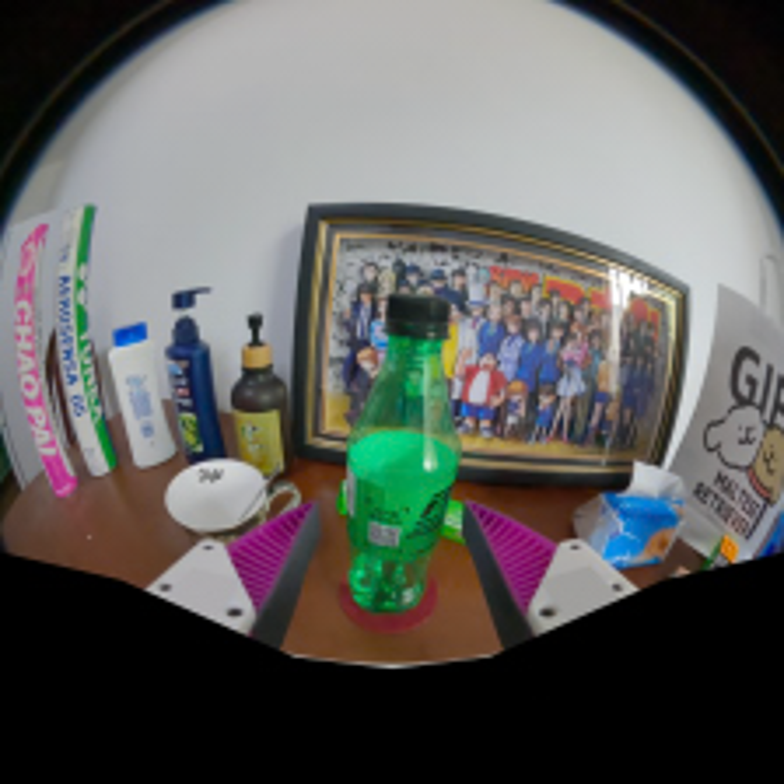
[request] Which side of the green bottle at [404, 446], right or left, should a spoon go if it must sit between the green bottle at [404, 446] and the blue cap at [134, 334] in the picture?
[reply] left
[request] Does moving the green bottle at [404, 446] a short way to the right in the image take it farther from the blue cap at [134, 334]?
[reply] yes
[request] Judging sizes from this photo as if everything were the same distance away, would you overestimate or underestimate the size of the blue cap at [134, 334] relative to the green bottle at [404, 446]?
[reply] underestimate
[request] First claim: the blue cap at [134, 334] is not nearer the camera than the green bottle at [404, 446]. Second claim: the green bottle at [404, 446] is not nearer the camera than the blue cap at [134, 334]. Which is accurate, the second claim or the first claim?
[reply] the first claim
